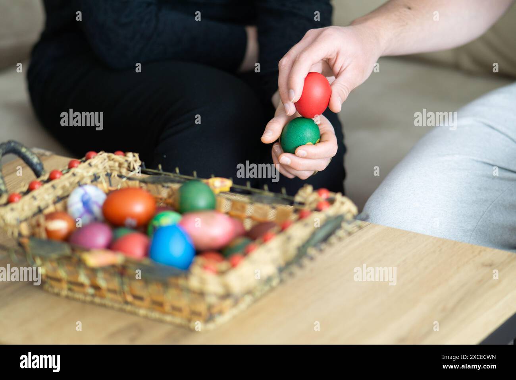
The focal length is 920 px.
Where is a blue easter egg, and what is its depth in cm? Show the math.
Pixel: (172, 247)
Opposite edges: (154, 234), (192, 261)
Size in the image = sqrt((192 - 154)^2 + (261 - 234)^2) = 47 px
Physical size: about 4.6 cm
Depth = focal length * physical size / size in the image = 920 * 4.6 / 47 = 90.0 cm
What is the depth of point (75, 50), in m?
1.547
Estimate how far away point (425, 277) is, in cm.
98.5
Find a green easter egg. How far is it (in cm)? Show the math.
Pixel: (299, 134)
Opposite edges: (280, 144), (316, 125)
Size in the image = sqrt((316 - 280)^2 + (144 - 125)^2) = 41 px
Physical size: about 5.2 cm
Depth = focal length * physical size / size in the image = 920 * 5.2 / 41 = 116.7 cm
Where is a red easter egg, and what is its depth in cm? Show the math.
Pixel: (129, 206)
Opposite edges: (102, 208), (155, 206)
Size in the image = sqrt((155 - 102)^2 + (208 - 206)^2) = 53 px
Physical size: about 5.6 cm
Depth = focal length * physical size / size in the image = 920 * 5.6 / 53 = 97.2 cm
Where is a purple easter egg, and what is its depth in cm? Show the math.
Pixel: (92, 235)
Opposite edges: (70, 239), (112, 233)
Size in the image = sqrt((112 - 70)^2 + (239 - 233)^2) = 42 px
Physical size: about 4.4 cm
Depth = focal length * physical size / size in the image = 920 * 4.4 / 42 = 96.4 cm
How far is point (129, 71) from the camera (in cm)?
145.5
